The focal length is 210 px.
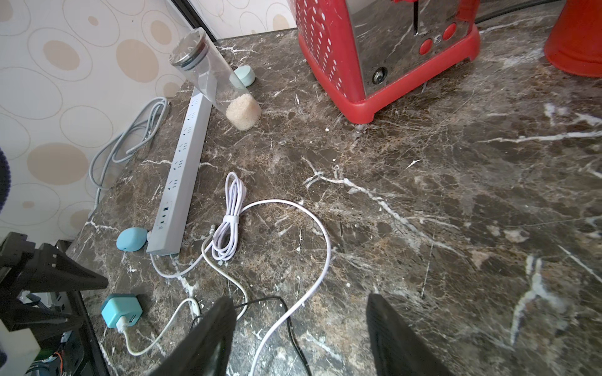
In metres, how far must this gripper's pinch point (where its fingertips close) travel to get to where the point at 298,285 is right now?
0.17

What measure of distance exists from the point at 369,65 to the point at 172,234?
379 millimetres

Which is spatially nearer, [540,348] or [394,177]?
[540,348]

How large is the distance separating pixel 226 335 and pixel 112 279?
1.604ft

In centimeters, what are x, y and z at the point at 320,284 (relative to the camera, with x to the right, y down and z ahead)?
(2.4, 10.7, 24.5)

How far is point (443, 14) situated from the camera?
22.1 cm

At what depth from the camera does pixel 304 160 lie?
329mm

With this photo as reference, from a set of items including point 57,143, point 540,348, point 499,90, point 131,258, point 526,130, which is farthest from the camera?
point 57,143

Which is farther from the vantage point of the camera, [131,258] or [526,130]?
[131,258]

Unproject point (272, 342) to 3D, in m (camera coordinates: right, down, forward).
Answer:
(-0.031, 0.168, 0.242)

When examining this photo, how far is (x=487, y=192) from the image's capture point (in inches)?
8.37

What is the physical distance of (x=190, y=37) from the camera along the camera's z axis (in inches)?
12.56

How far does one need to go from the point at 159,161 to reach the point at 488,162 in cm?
63.0

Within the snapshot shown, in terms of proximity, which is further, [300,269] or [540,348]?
[300,269]

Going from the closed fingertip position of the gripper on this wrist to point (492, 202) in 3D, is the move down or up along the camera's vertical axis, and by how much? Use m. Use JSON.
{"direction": "up", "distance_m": 0.036}

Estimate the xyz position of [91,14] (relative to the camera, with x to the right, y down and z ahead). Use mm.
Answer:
(-525, -404, 528)

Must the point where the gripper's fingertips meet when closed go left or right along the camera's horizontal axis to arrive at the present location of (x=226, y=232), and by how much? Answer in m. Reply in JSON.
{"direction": "left", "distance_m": 0.117}

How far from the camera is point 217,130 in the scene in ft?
1.55

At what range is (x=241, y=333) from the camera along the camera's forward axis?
0.858 ft

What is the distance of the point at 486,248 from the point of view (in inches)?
7.70

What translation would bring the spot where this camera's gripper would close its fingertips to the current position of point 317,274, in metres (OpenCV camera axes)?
(0.020, 0.047, 0.156)

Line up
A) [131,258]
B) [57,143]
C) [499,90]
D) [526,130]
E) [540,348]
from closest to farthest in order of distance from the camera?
[540,348] < [526,130] < [499,90] < [131,258] < [57,143]

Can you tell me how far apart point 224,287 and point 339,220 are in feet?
0.61

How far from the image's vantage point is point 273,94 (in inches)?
17.19

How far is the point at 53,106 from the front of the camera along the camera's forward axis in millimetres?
517

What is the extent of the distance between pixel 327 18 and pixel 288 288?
279 millimetres

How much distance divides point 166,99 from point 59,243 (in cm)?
47.2
